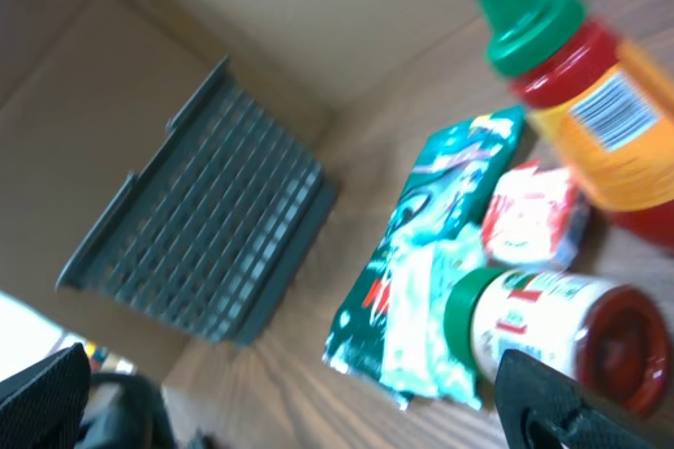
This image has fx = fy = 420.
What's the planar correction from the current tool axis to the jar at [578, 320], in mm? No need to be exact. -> The in-plane displacement from the gripper axis to the jar at [578, 320] amounts to 120 mm to the right and 44 mm down.
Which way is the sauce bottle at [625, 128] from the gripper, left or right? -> Right, no doubt.
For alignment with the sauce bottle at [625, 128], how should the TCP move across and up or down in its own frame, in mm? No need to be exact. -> It's 144 mm to the right and 30 mm up.
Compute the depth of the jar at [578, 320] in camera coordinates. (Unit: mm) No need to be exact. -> I'd estimate 177 mm.
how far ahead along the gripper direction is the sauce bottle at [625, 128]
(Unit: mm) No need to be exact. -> 109 mm ahead.
